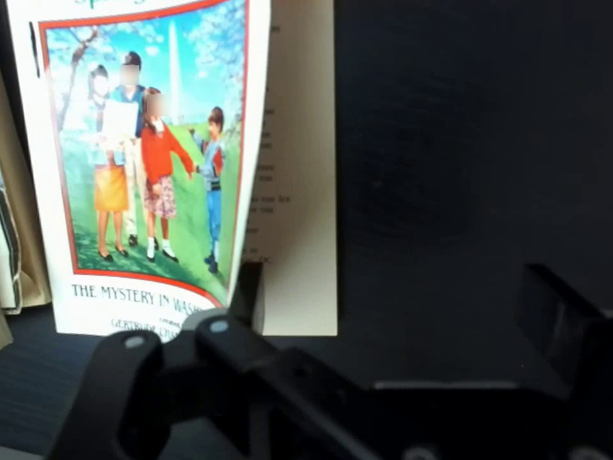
Between the white book @ (163, 160) and the tan page @ (303, 192), what's the distance (inches)? Tell me briefly.
Just about 2.4 in.

I'm wondering how far the spot at (12, 437) is from the spot at (290, 183). Answer in inches. Tell me briefly.
Close to 7.9 in.

From the camera's point of view, is the spot at (135, 193) more than 4 in away?
Yep.

what is distance of the tan page @ (303, 192) to the camera
Answer in inches. Tell me briefly.
It's about 8.2 in away.

I want the depth gap: how far behind the spot at (289, 393) is the spot at (511, 244) (inches)? Tell me briefly.
5.1 in farther.

From the camera, how far is the spot at (290, 183) (inches)? Tell me briefly.
The camera is 8.2 in from the spot at (290, 183).

How far is the spot at (135, 193) from the spot at (149, 256) (inches)? Tell me briefly.
1.1 in

